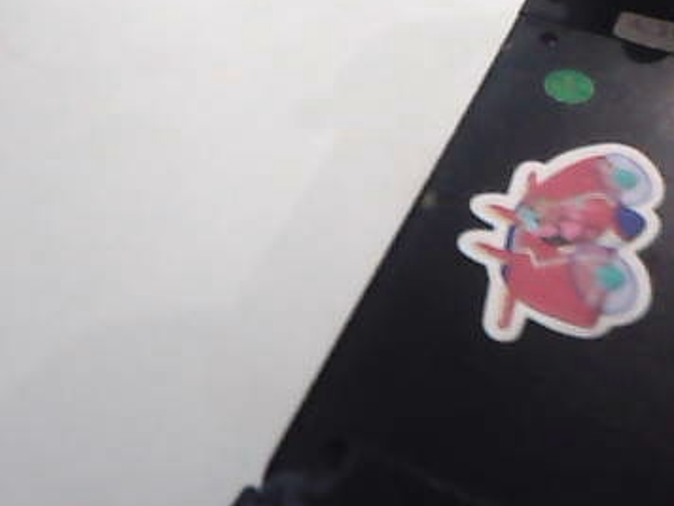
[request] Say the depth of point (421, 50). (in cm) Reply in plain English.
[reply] Along the camera's viewing axis, point (421, 50) is 22.1 cm out.
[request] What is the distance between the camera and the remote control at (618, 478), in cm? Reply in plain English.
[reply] The estimated depth of the remote control at (618, 478) from the camera is 13.3 cm.
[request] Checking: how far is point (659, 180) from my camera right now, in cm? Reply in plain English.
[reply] From the lens, point (659, 180) is about 16.7 cm away.
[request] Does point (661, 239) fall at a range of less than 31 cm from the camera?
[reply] Yes.
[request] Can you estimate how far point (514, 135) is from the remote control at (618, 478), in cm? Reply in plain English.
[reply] A string stretched from the remote control at (618, 478) to point (514, 135) would measure 7.0 cm.
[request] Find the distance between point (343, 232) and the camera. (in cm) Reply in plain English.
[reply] Looking through the camera, point (343, 232) is about 18.8 cm away.
